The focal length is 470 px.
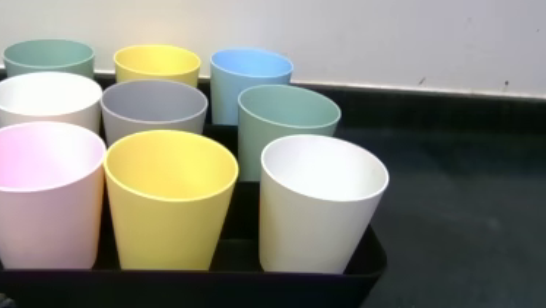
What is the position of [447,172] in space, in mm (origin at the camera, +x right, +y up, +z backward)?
(176, -21, -504)

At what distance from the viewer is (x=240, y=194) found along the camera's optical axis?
1.120 ft

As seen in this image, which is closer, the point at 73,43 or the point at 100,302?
the point at 100,302

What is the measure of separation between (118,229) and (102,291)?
0.036m

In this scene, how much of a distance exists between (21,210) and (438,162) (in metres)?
0.423

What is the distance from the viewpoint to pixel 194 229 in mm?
255

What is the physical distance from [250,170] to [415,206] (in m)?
0.160

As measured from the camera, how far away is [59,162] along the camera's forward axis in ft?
0.929

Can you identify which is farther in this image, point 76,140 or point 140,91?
point 140,91

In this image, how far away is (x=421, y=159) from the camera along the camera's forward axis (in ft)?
1.716

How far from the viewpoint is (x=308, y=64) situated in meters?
0.530

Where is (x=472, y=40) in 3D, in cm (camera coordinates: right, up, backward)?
(21.0, 12.0, -54.0)

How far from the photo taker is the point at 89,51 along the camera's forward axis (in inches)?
17.03

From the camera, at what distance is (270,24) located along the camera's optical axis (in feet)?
1.642

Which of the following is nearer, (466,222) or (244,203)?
(244,203)

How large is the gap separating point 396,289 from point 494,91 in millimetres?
340

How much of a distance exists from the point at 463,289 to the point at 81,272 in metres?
0.262

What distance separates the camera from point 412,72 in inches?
21.74

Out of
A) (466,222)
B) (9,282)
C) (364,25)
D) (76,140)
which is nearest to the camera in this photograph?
(9,282)

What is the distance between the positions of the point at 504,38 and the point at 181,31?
1.130 feet

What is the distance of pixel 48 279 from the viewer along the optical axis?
243 mm

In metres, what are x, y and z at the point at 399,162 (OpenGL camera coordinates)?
(0.129, -0.010, -0.508)

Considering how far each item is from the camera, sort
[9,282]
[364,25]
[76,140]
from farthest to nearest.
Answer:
[364,25], [76,140], [9,282]
